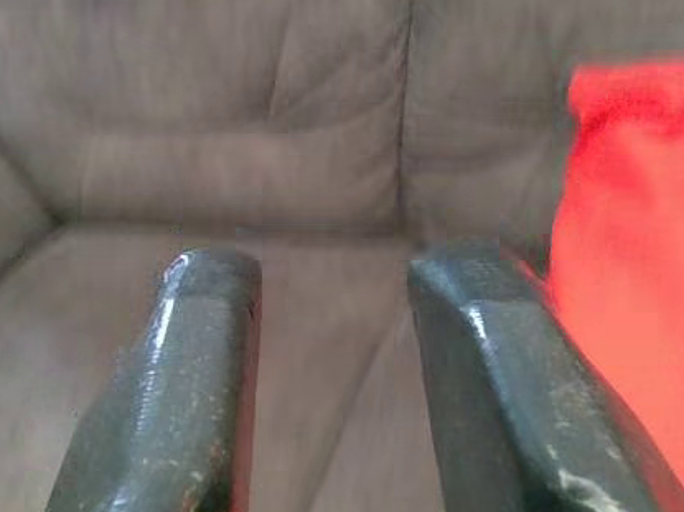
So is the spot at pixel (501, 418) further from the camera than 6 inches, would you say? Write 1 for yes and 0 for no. 0
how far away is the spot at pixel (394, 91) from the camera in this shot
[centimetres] 65.3 centimetres
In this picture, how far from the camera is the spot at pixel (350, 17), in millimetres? 637 millimetres
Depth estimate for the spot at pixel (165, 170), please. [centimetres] 74.2 centimetres
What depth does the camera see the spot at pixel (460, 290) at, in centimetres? 7.9 centimetres
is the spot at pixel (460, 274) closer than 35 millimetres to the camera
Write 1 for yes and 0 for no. 0
